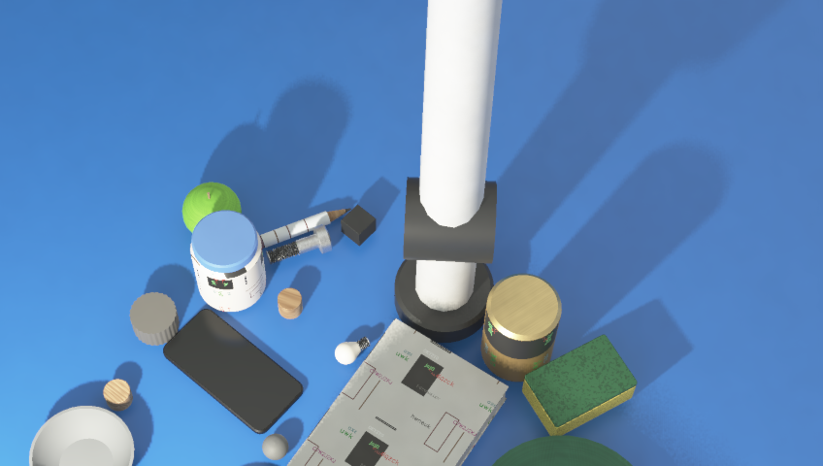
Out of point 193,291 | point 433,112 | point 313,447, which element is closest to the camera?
point 433,112

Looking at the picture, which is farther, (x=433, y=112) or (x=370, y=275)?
(x=370, y=275)

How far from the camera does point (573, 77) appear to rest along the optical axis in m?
1.806

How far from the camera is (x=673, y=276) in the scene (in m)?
1.686

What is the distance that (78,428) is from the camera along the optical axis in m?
1.579

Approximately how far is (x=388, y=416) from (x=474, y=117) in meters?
0.358

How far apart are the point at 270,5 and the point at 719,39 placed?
52.8 cm

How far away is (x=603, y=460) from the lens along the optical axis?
5.138 ft

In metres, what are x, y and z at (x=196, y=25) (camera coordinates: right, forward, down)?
(-0.251, 1.832, -0.242)

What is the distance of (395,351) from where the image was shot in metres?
1.603

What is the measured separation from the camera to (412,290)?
64.29 inches

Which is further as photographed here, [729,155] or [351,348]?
[729,155]

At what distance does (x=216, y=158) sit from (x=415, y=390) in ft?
1.200

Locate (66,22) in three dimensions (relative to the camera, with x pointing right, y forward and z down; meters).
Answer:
(-0.402, 1.830, -0.245)

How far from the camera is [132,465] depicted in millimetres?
1573

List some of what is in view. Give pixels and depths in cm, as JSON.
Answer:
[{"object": "bolt", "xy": [303, 246], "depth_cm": 167.1}, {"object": "can", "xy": [519, 325], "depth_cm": 153.3}]

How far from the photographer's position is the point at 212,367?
1617mm

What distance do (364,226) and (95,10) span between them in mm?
440
